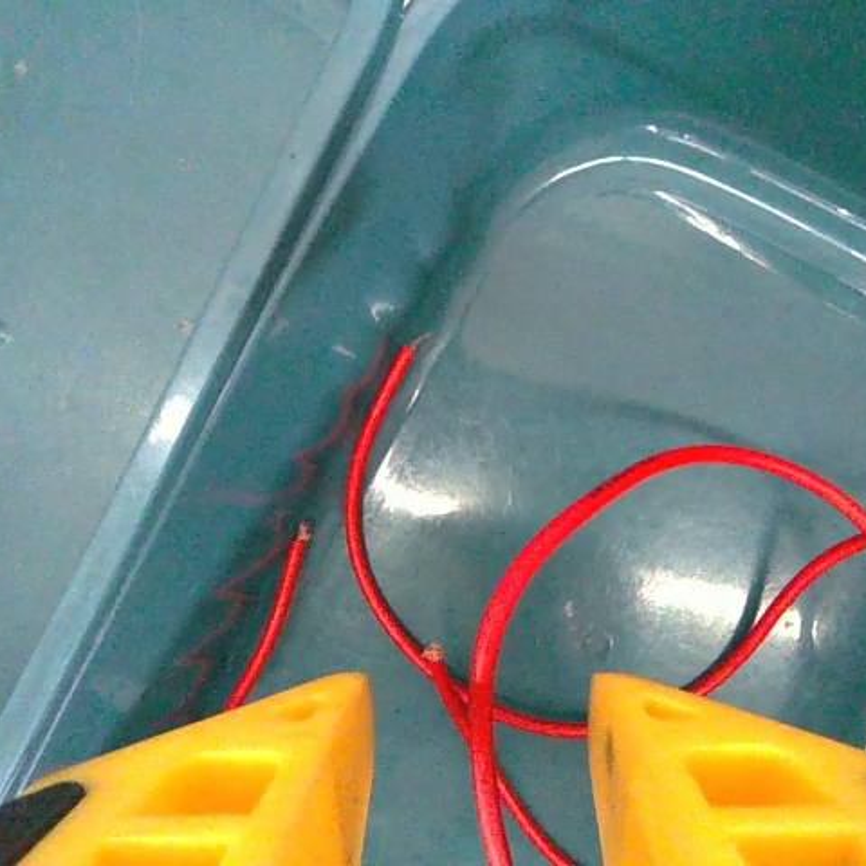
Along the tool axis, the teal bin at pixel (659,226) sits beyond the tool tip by 92 millimeters.
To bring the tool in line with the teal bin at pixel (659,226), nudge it right.
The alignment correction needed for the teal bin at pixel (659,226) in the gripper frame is 40 millimeters right and 47 millimeters up.
